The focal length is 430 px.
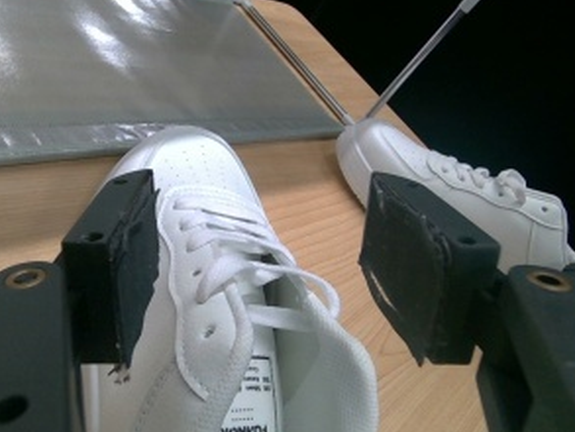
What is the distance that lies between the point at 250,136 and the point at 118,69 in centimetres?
12.5

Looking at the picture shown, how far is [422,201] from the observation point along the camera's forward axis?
9.8 cm

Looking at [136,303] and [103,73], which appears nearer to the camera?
[136,303]

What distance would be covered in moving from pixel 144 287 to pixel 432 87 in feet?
3.668

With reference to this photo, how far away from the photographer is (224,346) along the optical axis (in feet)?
0.393

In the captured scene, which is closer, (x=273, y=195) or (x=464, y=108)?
(x=273, y=195)

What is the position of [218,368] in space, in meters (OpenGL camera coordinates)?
(-0.019, -0.041, -0.114)

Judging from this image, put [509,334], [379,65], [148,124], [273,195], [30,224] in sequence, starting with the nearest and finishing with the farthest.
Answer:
[509,334], [30,224], [148,124], [273,195], [379,65]

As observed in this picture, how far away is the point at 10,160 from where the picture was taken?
22.7 centimetres

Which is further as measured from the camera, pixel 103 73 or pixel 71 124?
pixel 103 73

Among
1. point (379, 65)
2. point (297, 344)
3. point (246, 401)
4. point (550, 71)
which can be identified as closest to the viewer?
point (246, 401)

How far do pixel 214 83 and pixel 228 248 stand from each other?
0.920ft

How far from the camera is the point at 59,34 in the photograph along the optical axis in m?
0.322

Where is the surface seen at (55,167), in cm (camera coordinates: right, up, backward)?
(-14.3, 3.0, -24.7)

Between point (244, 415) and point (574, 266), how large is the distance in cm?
31.4

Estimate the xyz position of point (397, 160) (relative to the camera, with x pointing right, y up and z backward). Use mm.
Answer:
(99, 51, -404)

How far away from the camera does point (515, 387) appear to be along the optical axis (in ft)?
0.244

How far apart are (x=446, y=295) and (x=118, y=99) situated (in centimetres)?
30.1

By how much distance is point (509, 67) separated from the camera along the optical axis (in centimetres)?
99.8

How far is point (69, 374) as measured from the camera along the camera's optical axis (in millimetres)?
52

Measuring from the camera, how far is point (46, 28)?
31.7 centimetres

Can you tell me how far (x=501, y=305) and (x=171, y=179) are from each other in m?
0.169

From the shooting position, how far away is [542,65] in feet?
3.160
